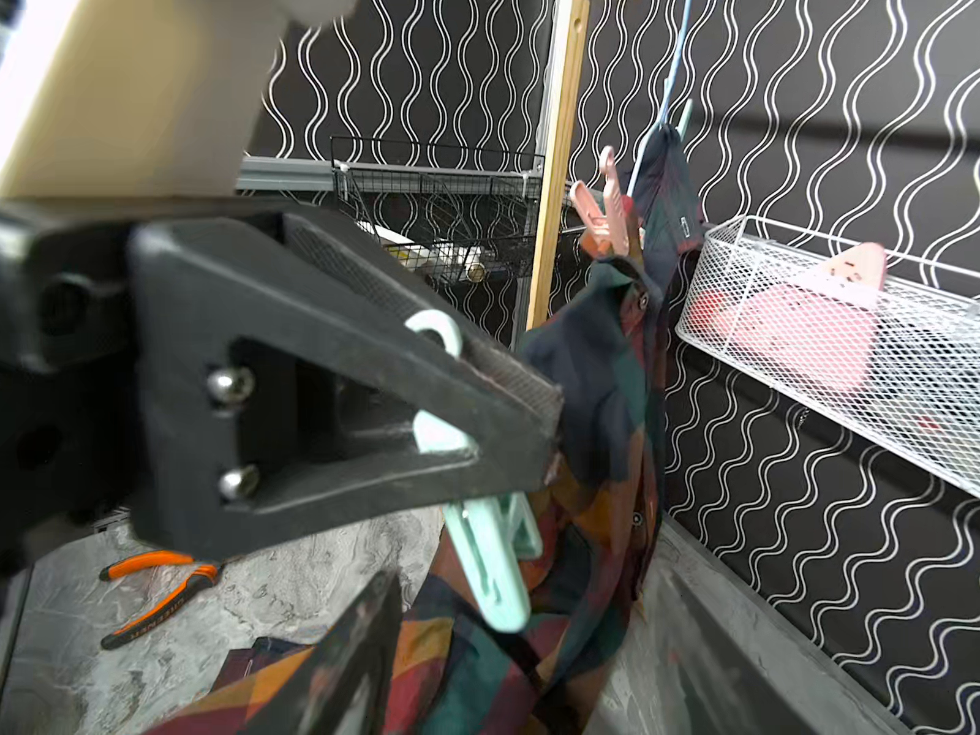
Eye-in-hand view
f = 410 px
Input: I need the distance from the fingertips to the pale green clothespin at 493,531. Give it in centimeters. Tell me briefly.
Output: About 1.6 centimeters.
